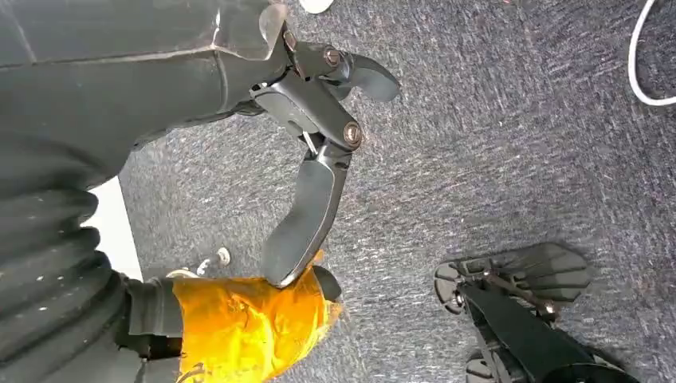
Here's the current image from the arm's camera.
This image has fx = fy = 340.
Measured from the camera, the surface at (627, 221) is forty-nine centimetres away.
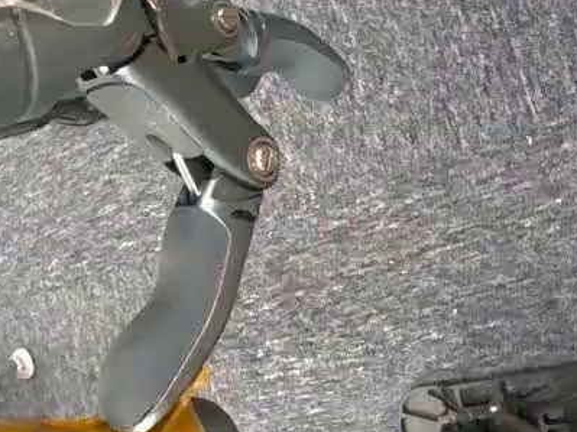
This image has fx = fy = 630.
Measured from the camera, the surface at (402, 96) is sixty-three centimetres away.
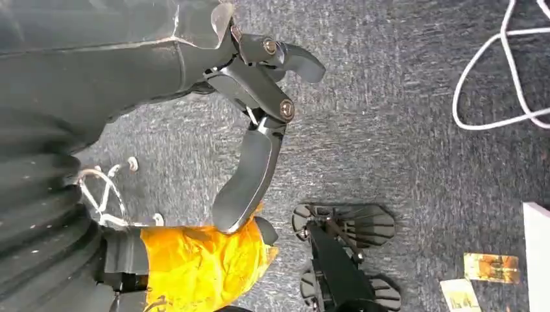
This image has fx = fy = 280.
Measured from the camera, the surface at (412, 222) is sixty centimetres away.
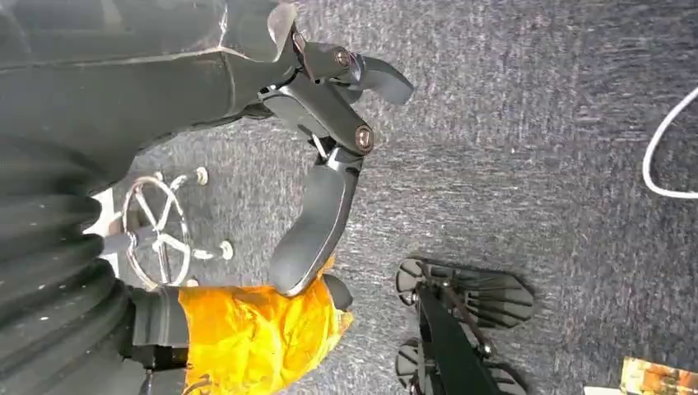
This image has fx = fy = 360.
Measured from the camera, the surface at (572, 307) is fifty-six centimetres away.
